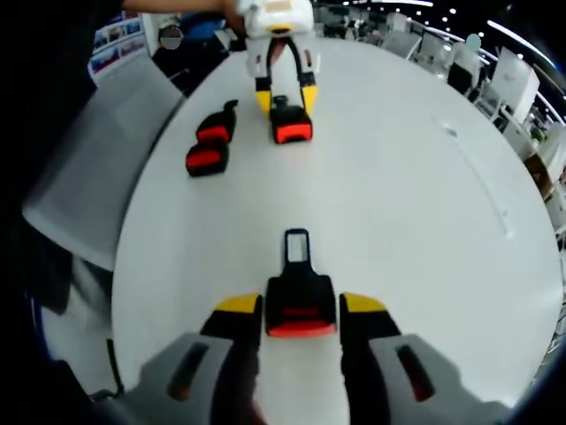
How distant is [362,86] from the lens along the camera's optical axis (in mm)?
358

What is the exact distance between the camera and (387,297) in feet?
0.446

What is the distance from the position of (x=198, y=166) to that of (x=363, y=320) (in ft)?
0.705

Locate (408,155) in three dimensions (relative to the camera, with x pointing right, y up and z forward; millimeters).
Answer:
(173, 87, 225)

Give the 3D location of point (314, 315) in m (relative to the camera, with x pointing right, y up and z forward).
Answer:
(0.016, -0.066, 0.108)

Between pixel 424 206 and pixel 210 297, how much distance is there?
0.246m

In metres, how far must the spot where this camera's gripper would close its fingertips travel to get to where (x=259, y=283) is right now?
0.038

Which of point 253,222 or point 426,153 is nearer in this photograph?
point 253,222

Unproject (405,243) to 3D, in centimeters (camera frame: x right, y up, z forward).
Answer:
(11.5, -2.8, 16.0)

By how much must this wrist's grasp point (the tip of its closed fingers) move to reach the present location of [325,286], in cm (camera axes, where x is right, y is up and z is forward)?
(2.1, 1.2, -0.3)

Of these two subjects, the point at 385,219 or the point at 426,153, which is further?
the point at 426,153

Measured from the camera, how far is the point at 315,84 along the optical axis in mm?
206

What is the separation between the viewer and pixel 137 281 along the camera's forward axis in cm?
14.6

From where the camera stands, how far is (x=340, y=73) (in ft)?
1.326

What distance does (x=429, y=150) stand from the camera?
0.769ft

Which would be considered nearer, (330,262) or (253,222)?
(330,262)

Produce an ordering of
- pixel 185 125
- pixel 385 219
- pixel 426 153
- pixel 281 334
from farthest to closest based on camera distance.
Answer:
pixel 185 125 > pixel 426 153 > pixel 385 219 > pixel 281 334

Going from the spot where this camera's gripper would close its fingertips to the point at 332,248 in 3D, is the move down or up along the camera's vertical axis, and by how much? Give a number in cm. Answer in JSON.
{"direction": "up", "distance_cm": 3.2}

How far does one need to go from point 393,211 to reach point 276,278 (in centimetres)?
13.9

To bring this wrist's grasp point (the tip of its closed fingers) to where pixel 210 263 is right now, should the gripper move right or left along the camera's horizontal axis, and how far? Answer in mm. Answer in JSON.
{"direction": "left", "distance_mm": 77}

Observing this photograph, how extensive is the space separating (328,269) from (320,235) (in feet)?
0.106

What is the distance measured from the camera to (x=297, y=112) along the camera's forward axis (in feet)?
0.723

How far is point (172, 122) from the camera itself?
11.92 inches

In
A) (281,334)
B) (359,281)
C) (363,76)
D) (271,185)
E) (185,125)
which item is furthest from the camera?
(363,76)

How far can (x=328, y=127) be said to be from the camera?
254mm

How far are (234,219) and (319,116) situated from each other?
0.700 feet

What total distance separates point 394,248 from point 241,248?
0.476 feet
